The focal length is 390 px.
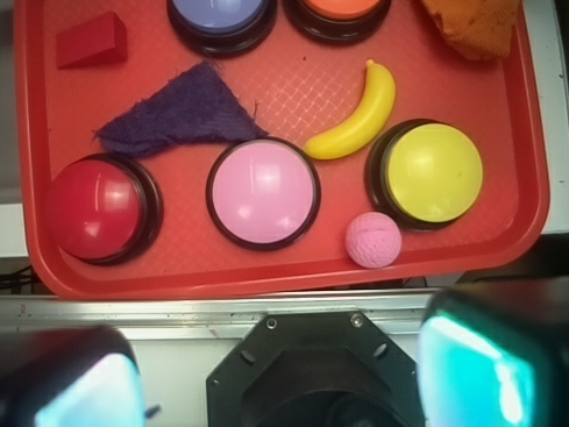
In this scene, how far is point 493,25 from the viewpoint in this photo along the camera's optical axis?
272mm

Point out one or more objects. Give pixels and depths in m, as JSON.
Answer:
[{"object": "tray", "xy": [305, 89], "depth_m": 0.301}, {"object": "cloth", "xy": [177, 113], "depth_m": 0.286}]

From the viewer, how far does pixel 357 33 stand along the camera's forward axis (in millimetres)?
290

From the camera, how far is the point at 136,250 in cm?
28.2

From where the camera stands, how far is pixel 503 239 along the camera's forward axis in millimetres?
300

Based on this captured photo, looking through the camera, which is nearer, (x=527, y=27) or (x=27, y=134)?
(x=27, y=134)

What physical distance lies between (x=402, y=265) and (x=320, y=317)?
7.5 cm

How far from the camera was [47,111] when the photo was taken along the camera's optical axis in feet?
0.967

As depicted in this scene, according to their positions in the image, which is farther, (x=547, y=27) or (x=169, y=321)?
(x=547, y=27)

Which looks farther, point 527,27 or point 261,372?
point 527,27

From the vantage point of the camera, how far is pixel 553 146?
0.327m

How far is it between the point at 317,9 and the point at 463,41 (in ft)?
0.367

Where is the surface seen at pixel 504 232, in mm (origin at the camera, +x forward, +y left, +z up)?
(302, -177, -15)

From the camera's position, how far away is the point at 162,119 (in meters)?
0.286

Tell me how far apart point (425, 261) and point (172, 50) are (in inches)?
10.12

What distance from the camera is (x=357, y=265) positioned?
0.940ft

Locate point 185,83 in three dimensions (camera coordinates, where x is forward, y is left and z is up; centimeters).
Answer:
(28.6, 7.5, 9.8)

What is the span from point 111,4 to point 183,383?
0.306 meters
